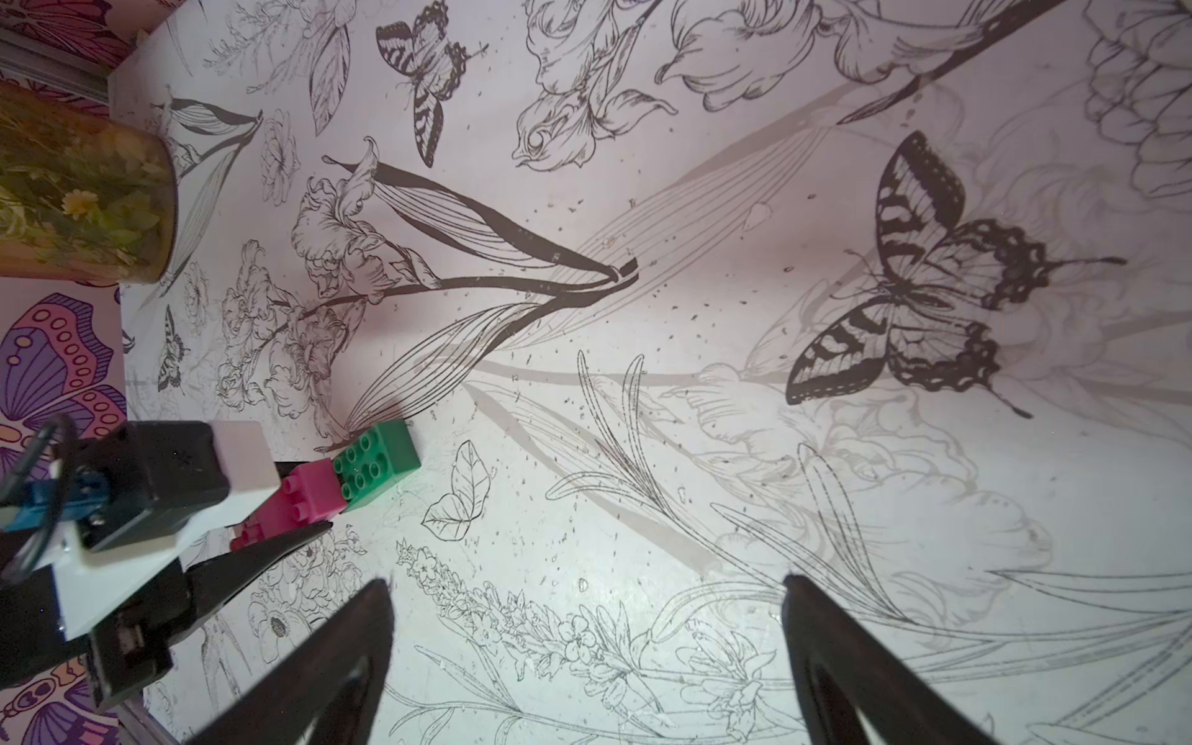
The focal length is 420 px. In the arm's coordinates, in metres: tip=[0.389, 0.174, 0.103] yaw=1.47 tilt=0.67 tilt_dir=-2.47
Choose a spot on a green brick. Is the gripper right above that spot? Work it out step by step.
Green brick: at (379, 459)
Spot straight below the gripper: (695, 492)
Error right in the picture ≈ -0.181 m
Error up in the picture ≈ -0.002 m
Picture right, in the arm's axes = (cos(yaw), sin(yaw)) = (cos(1.47), sin(1.47)) = (0.101, 0.995)
Picture up, in the arm's axes = (-sin(yaw), cos(yaw)) = (-0.995, 0.101)
Move = error right × picture right + error up × picture up = -0.181 × (0.101, 0.995) + (-0.002) × (-0.995, 0.101) = (-0.016, -0.180) m
Target = tip + move = (0.389, 0.174) + (-0.016, -0.180) = (0.373, -0.006) m
Length of the move = √((-0.016)² + (-0.180)²) = 0.181 m
Lined up (within 0.02 m)? 0.181 ≥ 0.02, so no
